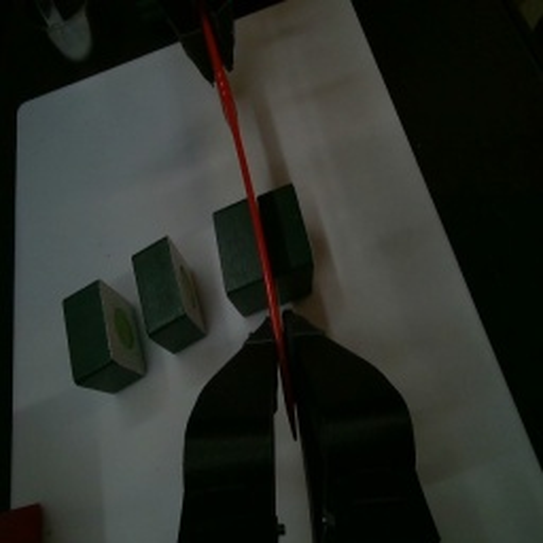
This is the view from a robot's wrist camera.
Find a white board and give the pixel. x=85, y=181
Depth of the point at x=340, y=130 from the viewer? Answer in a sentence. In this image, the depth of the point at x=340, y=130 is roughly 7.4 in.
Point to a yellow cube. I can't find the yellow cube in this picture.
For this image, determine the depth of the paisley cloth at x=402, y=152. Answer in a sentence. I don't see the paisley cloth anywhere in the frame.
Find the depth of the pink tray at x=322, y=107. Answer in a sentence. I can't spot any pink tray.
